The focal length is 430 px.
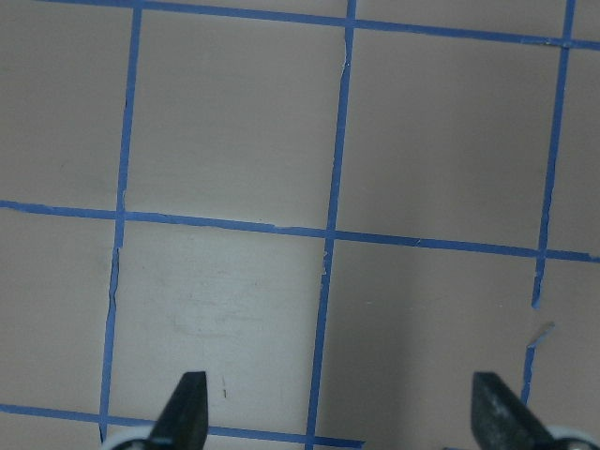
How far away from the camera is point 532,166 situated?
1.622 ft

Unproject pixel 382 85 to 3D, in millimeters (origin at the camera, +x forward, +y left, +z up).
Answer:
(493, -89, 158)

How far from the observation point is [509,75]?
49.1 centimetres

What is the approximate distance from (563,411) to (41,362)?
614 millimetres

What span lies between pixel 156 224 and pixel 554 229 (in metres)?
0.458

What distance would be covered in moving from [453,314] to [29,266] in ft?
1.626

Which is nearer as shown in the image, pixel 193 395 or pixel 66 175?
pixel 193 395

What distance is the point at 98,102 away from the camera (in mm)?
498

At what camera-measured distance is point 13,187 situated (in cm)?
50.2

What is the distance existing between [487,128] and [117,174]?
42.7 centimetres

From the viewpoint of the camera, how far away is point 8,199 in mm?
502

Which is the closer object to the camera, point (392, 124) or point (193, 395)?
point (193, 395)

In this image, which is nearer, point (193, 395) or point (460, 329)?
point (193, 395)

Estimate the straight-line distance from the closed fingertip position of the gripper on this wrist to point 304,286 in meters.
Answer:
0.342

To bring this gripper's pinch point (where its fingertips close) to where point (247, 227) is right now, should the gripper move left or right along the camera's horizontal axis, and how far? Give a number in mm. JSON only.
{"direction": "left", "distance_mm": 77}

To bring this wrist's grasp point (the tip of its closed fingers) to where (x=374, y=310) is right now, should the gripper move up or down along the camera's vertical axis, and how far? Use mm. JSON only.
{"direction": "down", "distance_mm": 42}

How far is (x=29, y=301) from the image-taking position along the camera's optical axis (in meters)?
0.506

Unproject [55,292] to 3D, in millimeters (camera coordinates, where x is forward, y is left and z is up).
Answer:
(505, 290, -79)

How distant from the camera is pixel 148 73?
496mm

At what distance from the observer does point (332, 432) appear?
50.6 cm

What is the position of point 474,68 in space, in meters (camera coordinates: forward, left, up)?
(0.492, -0.194, 0.176)

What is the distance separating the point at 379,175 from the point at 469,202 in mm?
107

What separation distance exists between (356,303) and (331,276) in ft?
0.141

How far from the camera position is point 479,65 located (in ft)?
1.612

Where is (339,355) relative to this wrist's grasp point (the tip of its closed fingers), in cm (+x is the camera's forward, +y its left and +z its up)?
(34.3, -3.0, -9.4)
